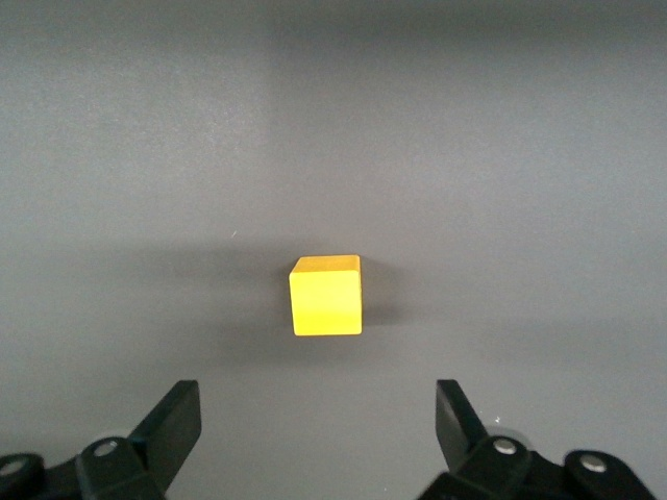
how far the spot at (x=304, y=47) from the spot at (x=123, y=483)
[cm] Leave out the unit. 29.8
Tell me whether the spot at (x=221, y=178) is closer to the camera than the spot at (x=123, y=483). no
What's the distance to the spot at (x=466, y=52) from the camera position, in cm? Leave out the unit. 29.6
